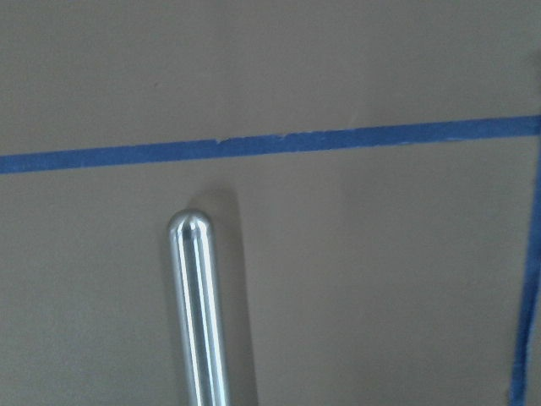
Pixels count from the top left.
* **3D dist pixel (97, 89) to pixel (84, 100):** 0.9cm
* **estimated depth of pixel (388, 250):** 20.9cm
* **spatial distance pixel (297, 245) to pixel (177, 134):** 8.6cm
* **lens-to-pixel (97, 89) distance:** 19.6cm
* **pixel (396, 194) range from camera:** 20.1cm
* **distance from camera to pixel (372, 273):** 21.3cm
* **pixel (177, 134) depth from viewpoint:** 20.0cm
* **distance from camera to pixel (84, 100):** 19.8cm
